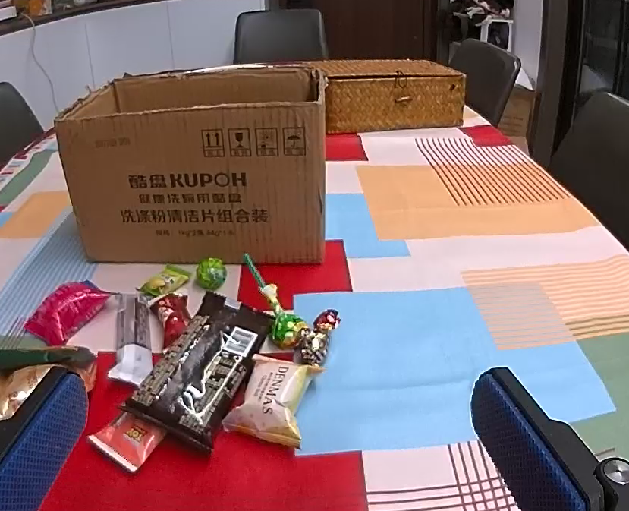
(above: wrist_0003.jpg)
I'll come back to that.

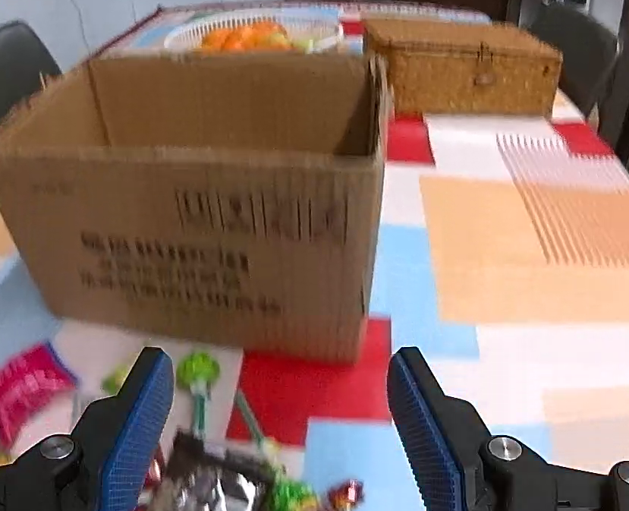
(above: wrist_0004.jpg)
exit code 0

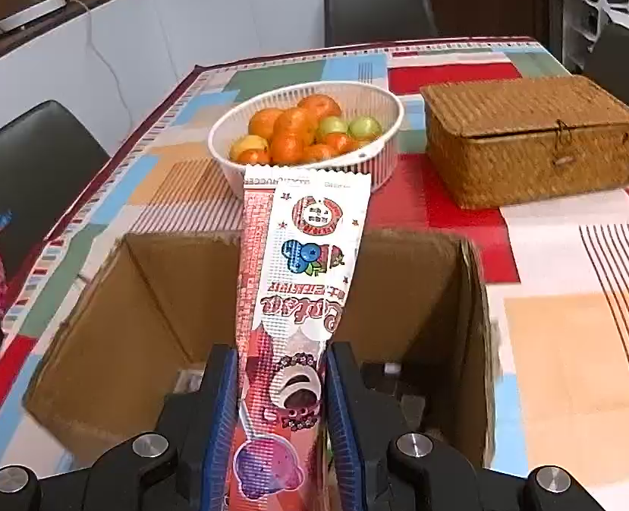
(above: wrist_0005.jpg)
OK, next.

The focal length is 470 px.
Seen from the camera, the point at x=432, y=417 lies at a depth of 30.9 cm.
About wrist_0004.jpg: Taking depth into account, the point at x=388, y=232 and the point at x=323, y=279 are 16.8 cm apart.
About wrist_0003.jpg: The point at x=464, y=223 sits 48.4 cm from the camera.
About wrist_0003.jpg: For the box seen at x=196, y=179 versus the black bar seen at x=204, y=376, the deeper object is the box.
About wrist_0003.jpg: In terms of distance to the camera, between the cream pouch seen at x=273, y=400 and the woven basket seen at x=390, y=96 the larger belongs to the woven basket.
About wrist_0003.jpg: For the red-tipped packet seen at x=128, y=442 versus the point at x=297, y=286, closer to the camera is the red-tipped packet seen at x=128, y=442.
